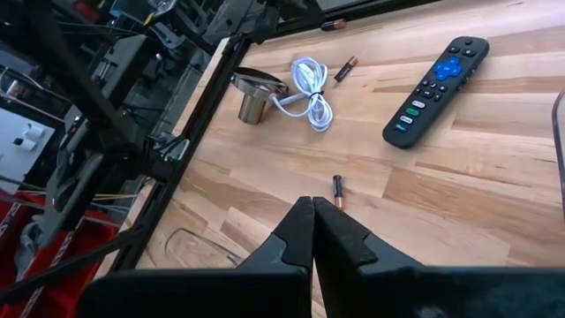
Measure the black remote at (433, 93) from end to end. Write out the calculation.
Real size ~ 14.1 cm
Edges: (393, 144), (478, 38)
Size in pixels = sqrt((478 - 393)**2 + (144 - 38)**2) = 136 px
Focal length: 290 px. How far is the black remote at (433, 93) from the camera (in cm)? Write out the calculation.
Depth = focal length * real size / size in pixels = 290 * 14.1 / 136 = 30.1 cm
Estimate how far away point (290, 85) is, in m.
0.517
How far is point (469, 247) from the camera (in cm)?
24.5
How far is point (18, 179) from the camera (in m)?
2.113
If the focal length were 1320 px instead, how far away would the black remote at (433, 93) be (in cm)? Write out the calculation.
Depth = focal length * real size / size in pixels = 1320 * 14.1 / 136 = 136.9 cm
